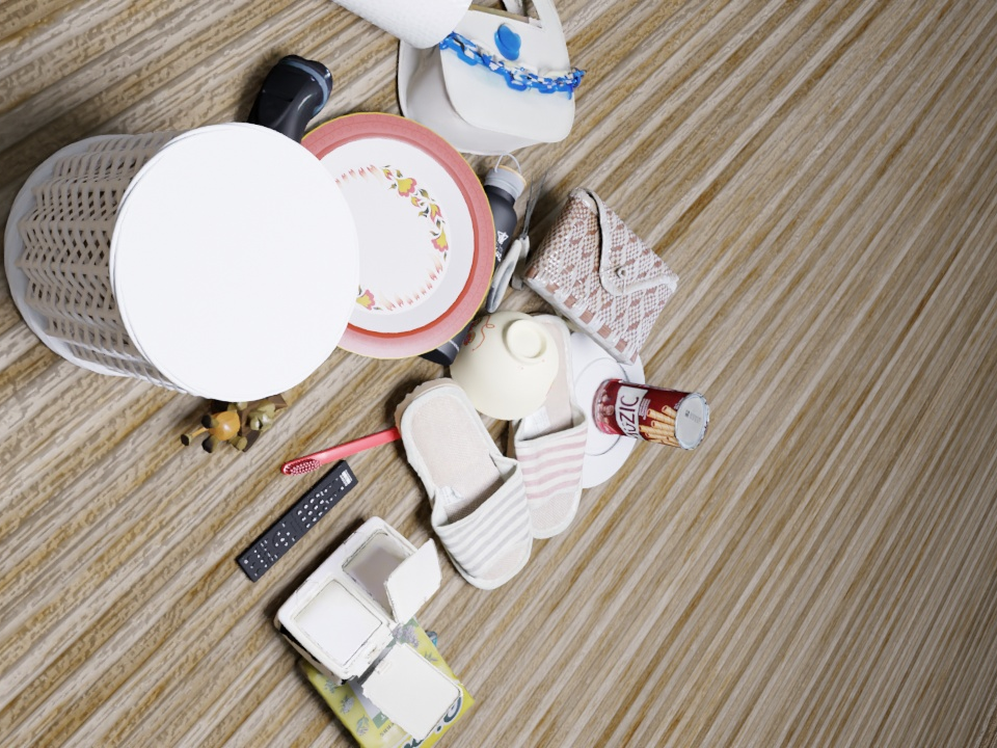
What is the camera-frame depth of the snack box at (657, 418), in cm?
115.1
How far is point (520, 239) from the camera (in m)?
0.99
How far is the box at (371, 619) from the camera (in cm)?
87.8
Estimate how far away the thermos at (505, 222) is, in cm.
97.8
